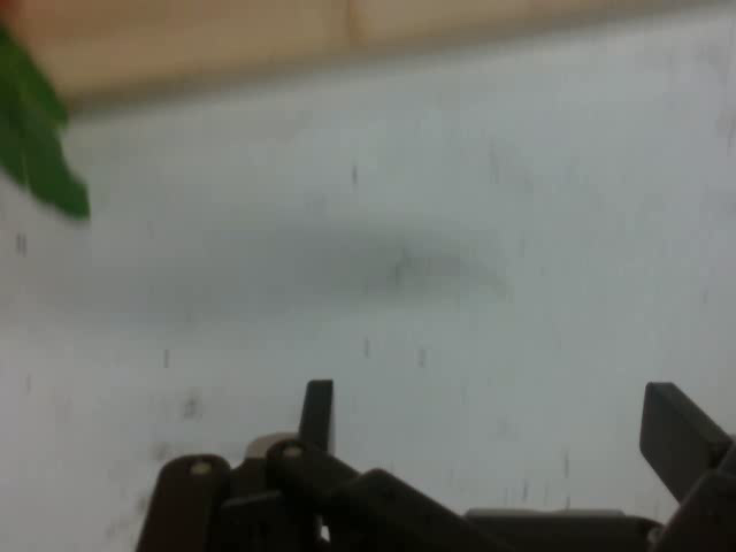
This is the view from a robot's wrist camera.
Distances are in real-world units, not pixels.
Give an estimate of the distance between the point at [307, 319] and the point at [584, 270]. Around 5.1 inches
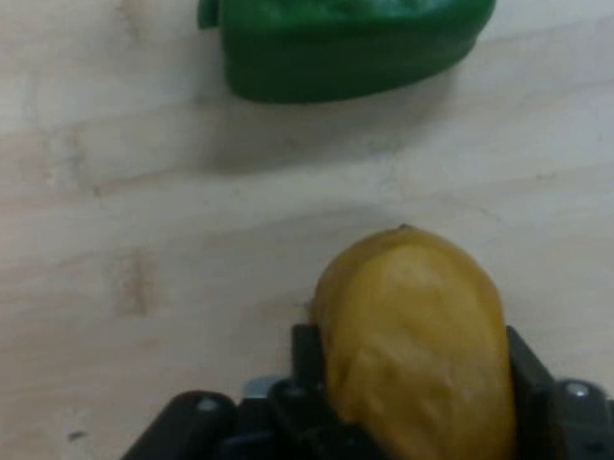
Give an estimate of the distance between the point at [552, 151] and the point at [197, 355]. Around 5.3 inches
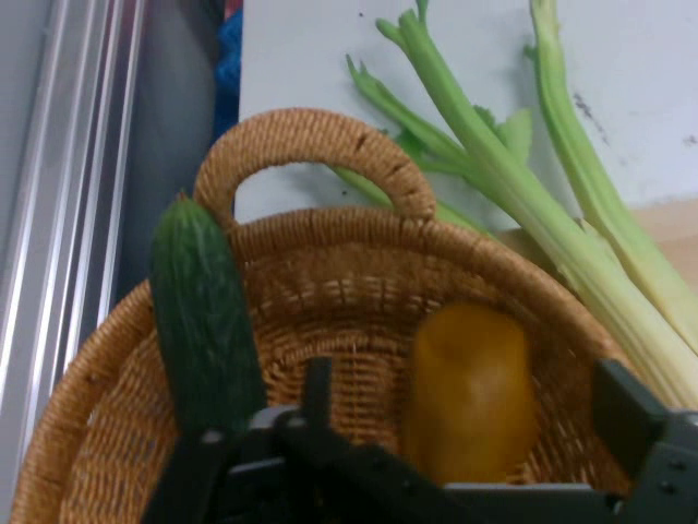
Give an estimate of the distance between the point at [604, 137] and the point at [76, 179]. Around 11.7 inches
